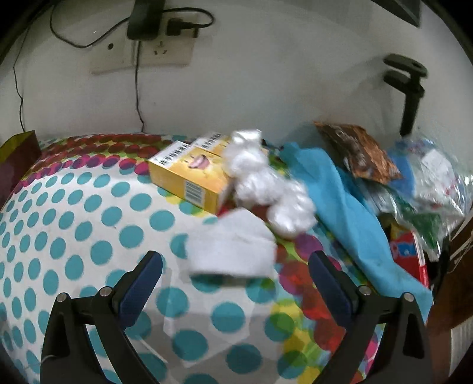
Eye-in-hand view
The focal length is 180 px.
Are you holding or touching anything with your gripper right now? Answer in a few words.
No, nothing that I can see.
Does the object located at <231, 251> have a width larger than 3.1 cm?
Yes.
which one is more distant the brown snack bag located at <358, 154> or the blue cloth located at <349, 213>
brown snack bag
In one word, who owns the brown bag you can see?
Unknown
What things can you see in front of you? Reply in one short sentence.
I see a yellow box, crumpled whitish plastic, a blurry white object, a light blue cloth, a brown snack bag and other shiny packaging on a polka-dot tablecloth.
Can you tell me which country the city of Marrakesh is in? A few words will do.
It's in Morocco.
